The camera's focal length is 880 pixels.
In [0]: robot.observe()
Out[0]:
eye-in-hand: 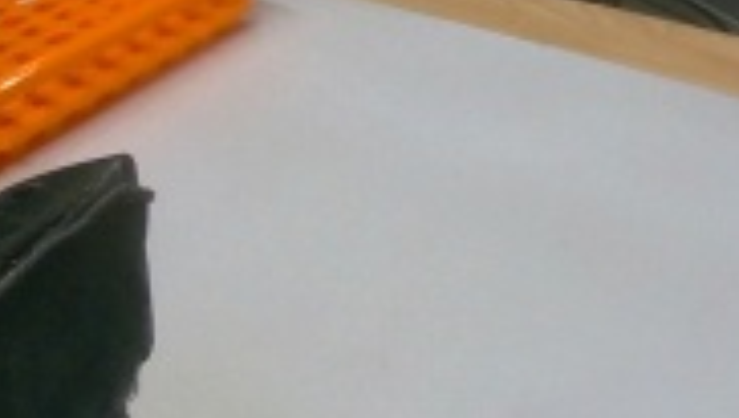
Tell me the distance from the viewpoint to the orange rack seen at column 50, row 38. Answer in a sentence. The orange rack seen at column 50, row 38 has a depth from the camera of 50.9 cm.
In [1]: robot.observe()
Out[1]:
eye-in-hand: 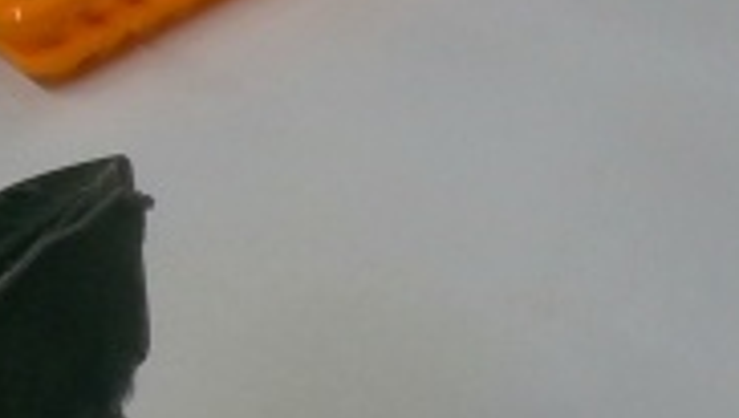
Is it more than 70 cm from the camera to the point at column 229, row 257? no
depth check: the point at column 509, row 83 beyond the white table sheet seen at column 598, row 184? yes
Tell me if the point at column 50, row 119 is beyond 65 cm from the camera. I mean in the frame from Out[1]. no
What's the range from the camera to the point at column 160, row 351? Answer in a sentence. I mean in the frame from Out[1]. Looking through the camera, the point at column 160, row 351 is about 31.4 cm away.
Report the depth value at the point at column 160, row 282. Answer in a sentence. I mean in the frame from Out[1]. Looking through the camera, the point at column 160, row 282 is about 33.7 cm away.
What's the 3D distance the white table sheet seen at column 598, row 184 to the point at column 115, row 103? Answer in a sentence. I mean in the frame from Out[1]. The point at column 115, row 103 lies at a distance from the white table sheet seen at column 598, row 184 of about 22.6 cm.
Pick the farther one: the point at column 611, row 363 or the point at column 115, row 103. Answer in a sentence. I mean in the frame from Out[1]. Checking the point at column 611, row 363 against the point at column 115, row 103, the farther from the camera turns out to be the point at column 115, row 103.
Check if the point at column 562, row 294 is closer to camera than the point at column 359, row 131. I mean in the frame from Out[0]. yes
